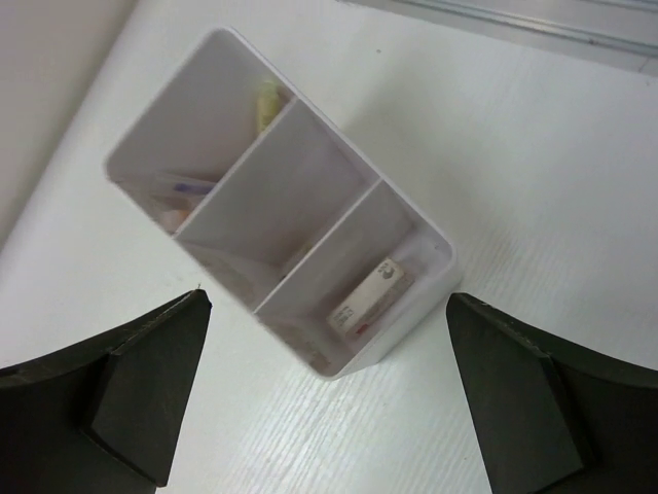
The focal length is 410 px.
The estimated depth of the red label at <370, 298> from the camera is 24.9 centimeters.
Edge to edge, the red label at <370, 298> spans 2.2 centimeters.
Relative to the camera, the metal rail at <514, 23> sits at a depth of 29.5 centimeters.
